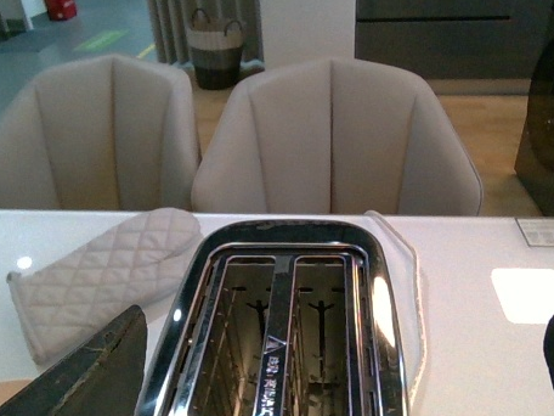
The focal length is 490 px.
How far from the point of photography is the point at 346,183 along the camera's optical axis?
0.926 metres

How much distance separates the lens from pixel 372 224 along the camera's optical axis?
747 mm

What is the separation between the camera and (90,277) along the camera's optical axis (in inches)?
23.85

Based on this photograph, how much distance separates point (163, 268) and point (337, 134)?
0.446 meters

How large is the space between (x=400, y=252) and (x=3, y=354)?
50.7 centimetres

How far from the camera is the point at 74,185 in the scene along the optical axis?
3.343ft

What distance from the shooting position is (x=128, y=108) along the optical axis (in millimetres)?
971

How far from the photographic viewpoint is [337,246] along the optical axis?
387 mm

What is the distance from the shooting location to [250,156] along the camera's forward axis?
88.2 centimetres

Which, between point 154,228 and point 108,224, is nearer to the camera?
point 154,228

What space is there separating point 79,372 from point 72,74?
3.352 feet

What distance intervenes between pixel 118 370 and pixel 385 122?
0.847m

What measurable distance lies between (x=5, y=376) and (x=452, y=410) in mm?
466

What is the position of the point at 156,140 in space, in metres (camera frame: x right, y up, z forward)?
(-0.230, 0.129, 0.944)

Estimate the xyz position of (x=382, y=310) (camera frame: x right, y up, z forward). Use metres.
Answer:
(0.071, -0.069, 0.321)

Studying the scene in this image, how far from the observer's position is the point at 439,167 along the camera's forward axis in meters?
0.832

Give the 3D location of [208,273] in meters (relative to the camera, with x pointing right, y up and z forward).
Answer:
(-0.051, -0.049, 0.363)

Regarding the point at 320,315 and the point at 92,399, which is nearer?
the point at 92,399

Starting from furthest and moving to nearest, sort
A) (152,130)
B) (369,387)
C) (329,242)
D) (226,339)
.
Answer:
(152,130) → (329,242) → (226,339) → (369,387)

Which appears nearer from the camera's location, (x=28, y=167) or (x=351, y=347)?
(x=351, y=347)

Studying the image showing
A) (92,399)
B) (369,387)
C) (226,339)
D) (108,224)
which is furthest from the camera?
(108,224)

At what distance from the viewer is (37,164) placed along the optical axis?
994 mm

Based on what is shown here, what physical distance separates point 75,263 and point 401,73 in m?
0.631
